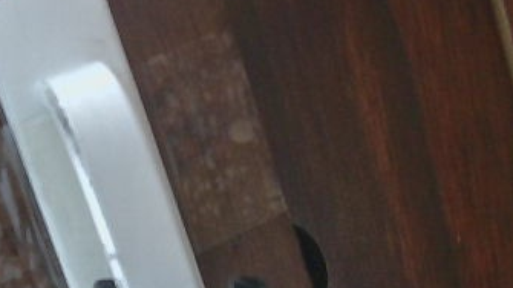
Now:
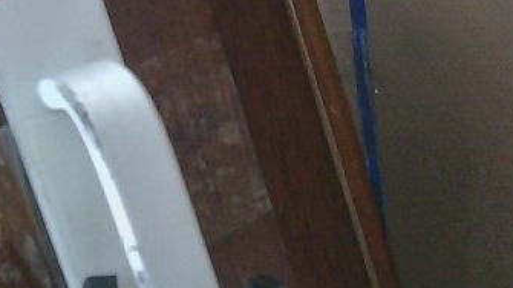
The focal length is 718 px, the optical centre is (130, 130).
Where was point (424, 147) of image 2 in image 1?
out of view
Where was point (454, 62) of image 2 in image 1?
out of view
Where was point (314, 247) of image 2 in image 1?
out of view
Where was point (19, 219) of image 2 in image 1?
moved
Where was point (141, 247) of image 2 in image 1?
moved
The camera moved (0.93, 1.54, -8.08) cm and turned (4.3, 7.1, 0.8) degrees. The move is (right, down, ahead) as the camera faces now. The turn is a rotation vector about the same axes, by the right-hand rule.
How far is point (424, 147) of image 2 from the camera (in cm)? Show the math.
Same point in image 1: out of view, so can't triangulate
Estimated depth: about 29.1 cm
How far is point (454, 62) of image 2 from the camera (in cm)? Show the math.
Same point in image 1: out of view, so can't triangulate
Estimated depth: about 26.1 cm
